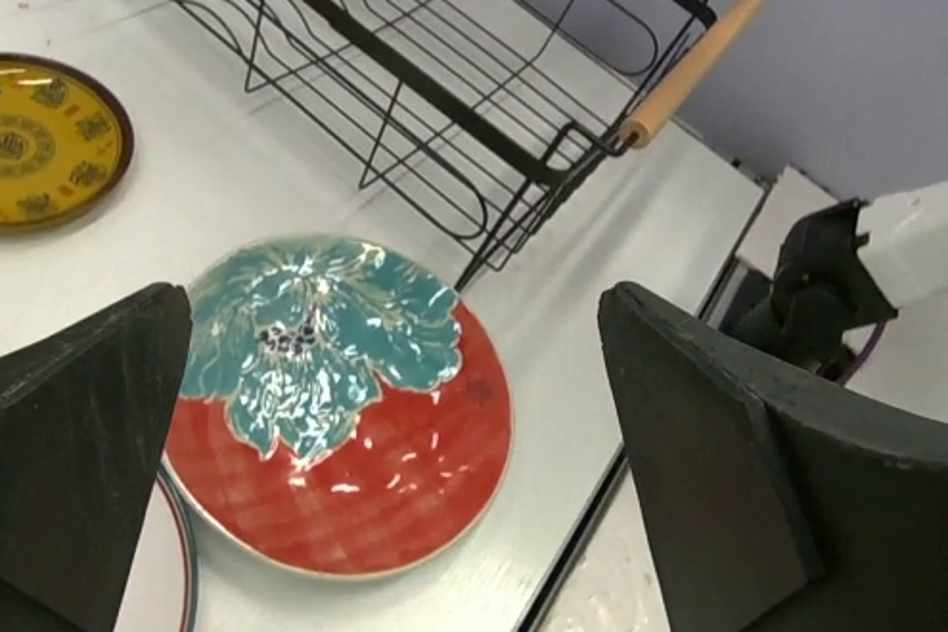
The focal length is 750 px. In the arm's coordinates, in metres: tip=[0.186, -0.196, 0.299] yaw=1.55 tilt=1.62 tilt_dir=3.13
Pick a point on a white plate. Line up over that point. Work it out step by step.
White plate: pixel (159, 598)
Where the gripper would land: (210, 630)
Gap right in the image ≈ -0.026 m
Gap up in the image ≈ 0.009 m
Image right, in the arm's axes = (cos(yaw), sin(yaw)) = (cos(1.55), sin(1.55)) = (0.021, 1.000)
Image up, in the arm's axes = (-sin(yaw), cos(yaw)) = (-1.000, 0.021)
Move = gap right * image right + gap up * image up = -0.026 * (0.021, 1.000) + 0.009 * (-1.000, 0.021) = (-0.010, -0.026) m
Goal = tip + move = (0.186, -0.196) + (-0.010, -0.026) = (0.176, -0.222) m
Length of the move = sqrt((-0.010)^2 + (-0.026)^2) = 0.028 m
Already lined up (within 0.02 m)? 0.028 >= 0.02, so no
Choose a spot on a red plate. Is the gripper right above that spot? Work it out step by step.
Red plate: pixel (399, 493)
Where the gripper would land: (210, 630)
Gap right in the image ≈ 0.091 m
Gap up in the image ≈ 0.072 m
Image right, in the arm's axes = (cos(yaw), sin(yaw)) = (cos(1.55), sin(1.55)) = (0.021, 1.000)
Image up, in the arm's axes = (-sin(yaw), cos(yaw)) = (-1.000, 0.021)
Move = gap right * image right + gap up * image up = 0.091 * (0.021, 1.000) + 0.072 * (-1.000, 0.021) = (-0.070, 0.093) m
Goal = tip + move = (0.186, -0.196) + (-0.070, 0.093) = (0.116, -0.103) m
Length of the move = sqrt((-0.070)^2 + 0.093^2) = 0.116 m
Lined up (within 0.02 m)? 0.116 >= 0.02, so no
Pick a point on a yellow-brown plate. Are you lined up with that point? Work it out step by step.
Yellow-brown plate: pixel (2, 140)
Where the gripper would land: (210, 630)
Gap right in the image ≈ -0.183 m
Gap up in the image ≈ 0.270 m
Image right, in the arm's axes = (cos(yaw), sin(yaw)) = (cos(1.55), sin(1.55)) = (0.021, 1.000)
Image up, in the arm's axes = (-sin(yaw), cos(yaw)) = (-1.000, 0.021)
Move = gap right * image right + gap up * image up = -0.183 * (0.021, 1.000) + 0.270 * (-1.000, 0.021) = (-0.274, -0.177) m
Goal = tip + move = (0.186, -0.196) + (-0.274, -0.177) = (-0.088, -0.373) m
Length of the move = sqrt((-0.274)^2 + (-0.177)^2) = 0.326 m
Lined up (within 0.02 m)? 0.326 >= 0.02, so no
